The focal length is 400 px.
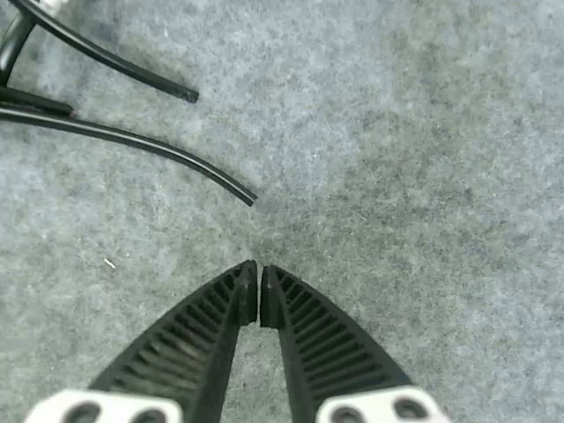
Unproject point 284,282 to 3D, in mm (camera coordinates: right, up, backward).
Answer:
(-2, -22, -122)

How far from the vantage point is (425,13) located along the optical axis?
0.486ft

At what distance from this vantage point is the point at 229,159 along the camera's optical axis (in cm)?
14.0

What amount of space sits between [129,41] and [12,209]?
0.067 m

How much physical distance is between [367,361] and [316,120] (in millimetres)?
87

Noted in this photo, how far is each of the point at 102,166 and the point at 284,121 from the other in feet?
0.209

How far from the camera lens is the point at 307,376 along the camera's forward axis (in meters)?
0.085

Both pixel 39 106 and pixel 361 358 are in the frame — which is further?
pixel 39 106

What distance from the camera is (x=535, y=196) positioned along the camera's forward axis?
0.156 m

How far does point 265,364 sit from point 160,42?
4.64 inches

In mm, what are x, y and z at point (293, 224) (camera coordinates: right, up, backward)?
(1, -4, -143)

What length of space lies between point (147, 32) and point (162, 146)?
1.53 inches

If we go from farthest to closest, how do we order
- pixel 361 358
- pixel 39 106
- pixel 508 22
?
pixel 508 22
pixel 39 106
pixel 361 358

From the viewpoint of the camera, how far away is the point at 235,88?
14.0 cm

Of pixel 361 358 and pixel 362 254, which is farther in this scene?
pixel 362 254

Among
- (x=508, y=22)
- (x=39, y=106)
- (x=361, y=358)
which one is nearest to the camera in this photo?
(x=361, y=358)

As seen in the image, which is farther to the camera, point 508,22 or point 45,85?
point 508,22

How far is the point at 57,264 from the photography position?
0.133 m

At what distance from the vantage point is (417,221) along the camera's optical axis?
0.150 meters

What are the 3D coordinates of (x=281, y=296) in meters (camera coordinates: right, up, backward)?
(-0.003, -0.024, -0.114)

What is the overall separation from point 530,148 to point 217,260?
0.127 meters

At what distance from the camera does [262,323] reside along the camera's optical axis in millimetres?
129

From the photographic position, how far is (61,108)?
0.130 m
